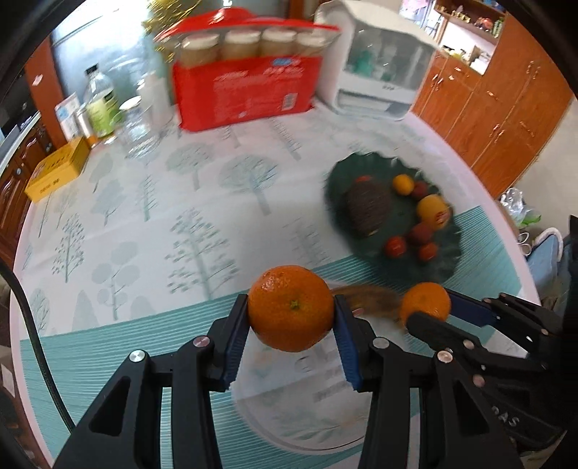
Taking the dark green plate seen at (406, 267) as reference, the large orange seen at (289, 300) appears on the left side in the photo.
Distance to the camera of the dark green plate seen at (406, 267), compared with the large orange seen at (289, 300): farther.
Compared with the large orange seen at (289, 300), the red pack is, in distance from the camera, farther.
